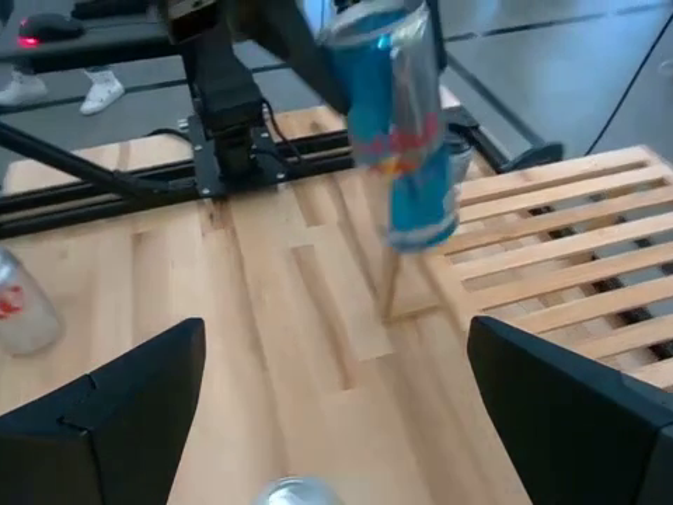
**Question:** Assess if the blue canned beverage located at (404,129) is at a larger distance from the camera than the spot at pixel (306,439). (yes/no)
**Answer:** No.

